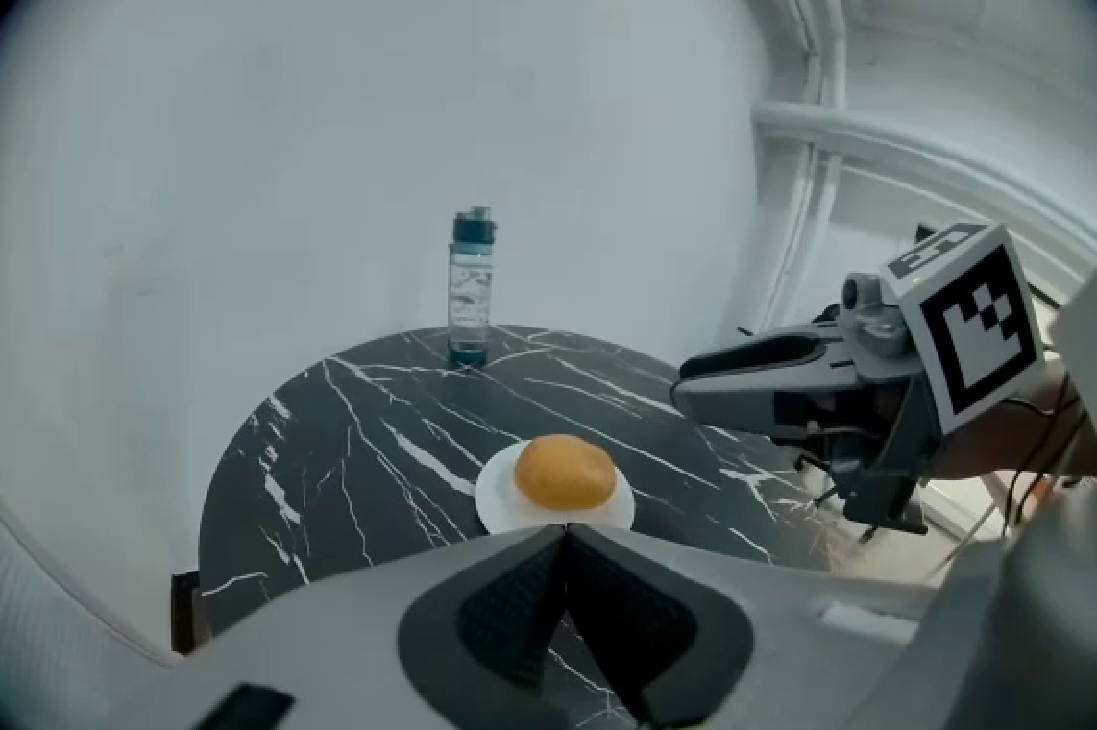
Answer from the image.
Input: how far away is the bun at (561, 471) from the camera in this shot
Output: The bun at (561, 471) lies at roughly 236 mm from the camera.
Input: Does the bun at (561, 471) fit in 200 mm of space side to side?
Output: yes
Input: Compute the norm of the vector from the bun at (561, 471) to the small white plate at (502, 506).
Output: The distance separating the bun at (561, 471) and the small white plate at (502, 506) is roughly 66 mm.
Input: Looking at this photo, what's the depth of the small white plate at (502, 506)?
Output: The distance from the camera to the small white plate at (502, 506) is 245 mm.
